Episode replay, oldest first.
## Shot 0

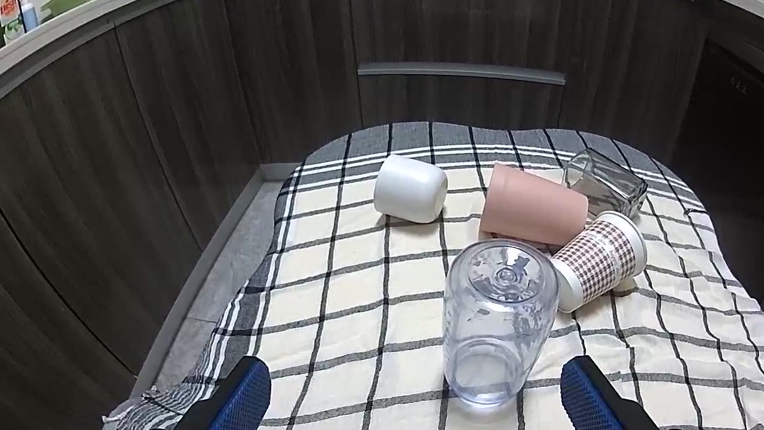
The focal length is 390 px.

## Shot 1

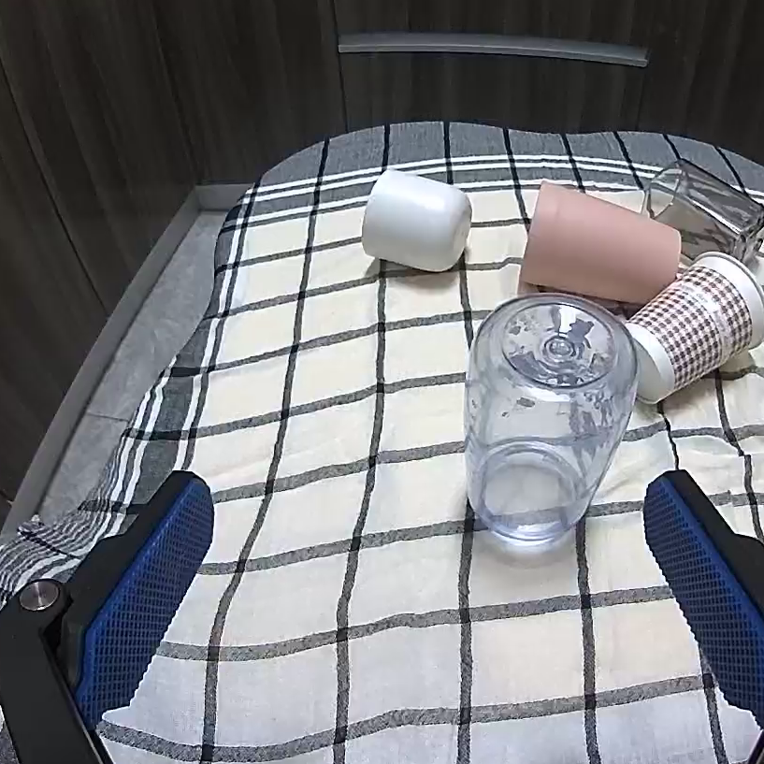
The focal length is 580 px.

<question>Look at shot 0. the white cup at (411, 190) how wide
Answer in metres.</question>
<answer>0.075</answer>
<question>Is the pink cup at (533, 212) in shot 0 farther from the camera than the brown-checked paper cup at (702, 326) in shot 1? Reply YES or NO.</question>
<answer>YES</answer>
